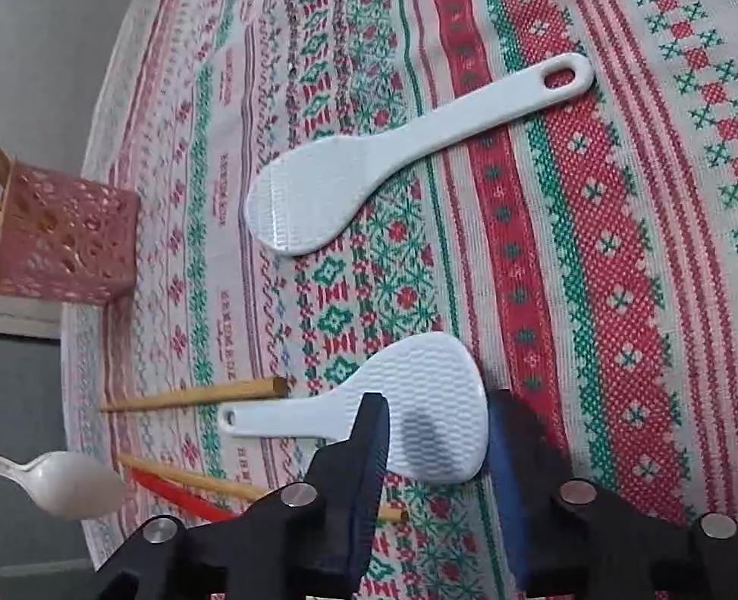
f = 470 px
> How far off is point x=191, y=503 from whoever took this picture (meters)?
0.217 meters
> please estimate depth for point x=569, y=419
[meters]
0.111 meters
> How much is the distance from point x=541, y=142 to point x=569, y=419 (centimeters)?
7.8 centimeters
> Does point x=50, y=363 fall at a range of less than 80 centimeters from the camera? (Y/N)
Y
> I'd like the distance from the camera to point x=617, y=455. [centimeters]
10.2 centimeters
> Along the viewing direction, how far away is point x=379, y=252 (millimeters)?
155 millimeters
